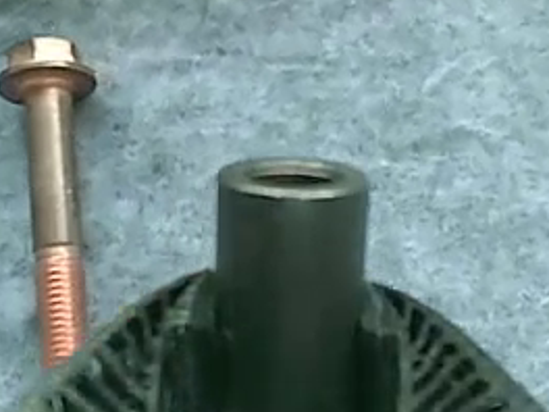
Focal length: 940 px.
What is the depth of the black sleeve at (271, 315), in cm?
11.3
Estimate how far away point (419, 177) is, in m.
0.191
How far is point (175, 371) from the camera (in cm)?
10.4
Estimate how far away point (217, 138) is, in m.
0.200
